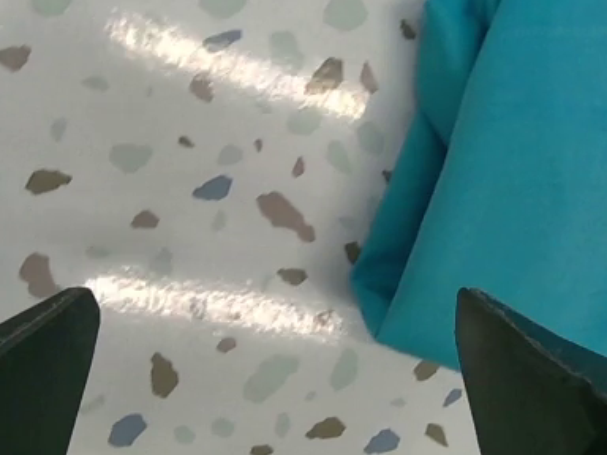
Suppose you drive the end effector forward by 0.061 metres. Would you still come up short of the teal cloth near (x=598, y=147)? yes
Left or right: which way must the jaws travel to line up with the teal cloth? Reply in plain English. I'd say right.
